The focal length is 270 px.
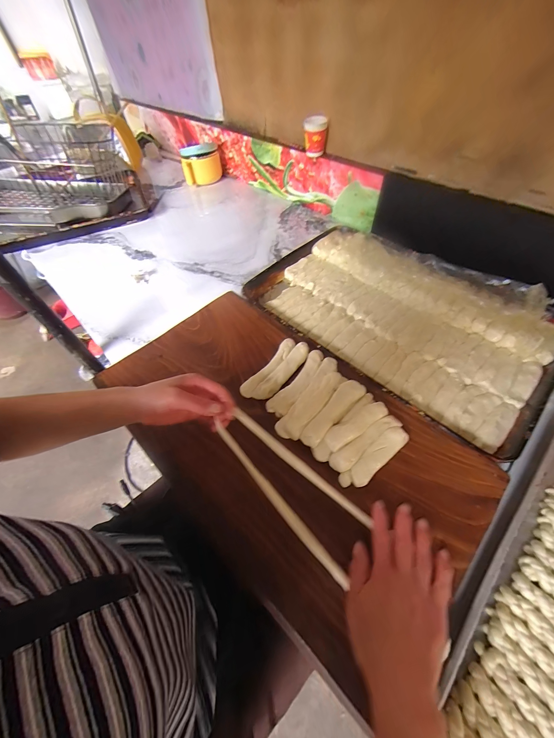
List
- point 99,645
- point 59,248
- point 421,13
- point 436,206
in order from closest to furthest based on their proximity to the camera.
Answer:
1. point 99,645
2. point 421,13
3. point 436,206
4. point 59,248

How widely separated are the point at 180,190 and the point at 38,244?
540 mm

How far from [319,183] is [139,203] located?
27.91 inches

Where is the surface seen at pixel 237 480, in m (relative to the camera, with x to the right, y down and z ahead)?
(-0.057, 0.161, 0.389)

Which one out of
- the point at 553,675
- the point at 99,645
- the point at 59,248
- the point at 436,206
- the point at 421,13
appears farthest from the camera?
the point at 59,248

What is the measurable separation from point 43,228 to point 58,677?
1126mm

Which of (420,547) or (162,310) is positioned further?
(162,310)

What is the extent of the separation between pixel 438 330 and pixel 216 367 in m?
0.466

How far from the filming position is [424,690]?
0.725 feet

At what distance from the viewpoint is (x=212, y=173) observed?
111.9 centimetres

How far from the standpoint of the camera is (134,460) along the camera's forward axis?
1016 millimetres

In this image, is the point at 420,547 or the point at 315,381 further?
the point at 315,381

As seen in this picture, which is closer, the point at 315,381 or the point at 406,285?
the point at 315,381

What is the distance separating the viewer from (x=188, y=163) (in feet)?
3.407

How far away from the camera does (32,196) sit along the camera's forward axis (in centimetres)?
99.1

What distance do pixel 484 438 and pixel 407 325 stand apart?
25.9 cm

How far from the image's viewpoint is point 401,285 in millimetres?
637

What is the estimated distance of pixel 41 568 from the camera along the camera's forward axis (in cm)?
19.3

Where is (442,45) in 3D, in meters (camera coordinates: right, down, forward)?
(0.323, -0.633, 0.524)

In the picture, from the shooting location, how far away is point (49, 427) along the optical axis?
13.44 inches

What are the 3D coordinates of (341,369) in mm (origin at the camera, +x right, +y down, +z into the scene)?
(115, 0, 474)

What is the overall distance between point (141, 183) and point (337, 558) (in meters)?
1.424

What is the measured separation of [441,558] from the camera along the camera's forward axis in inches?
12.31
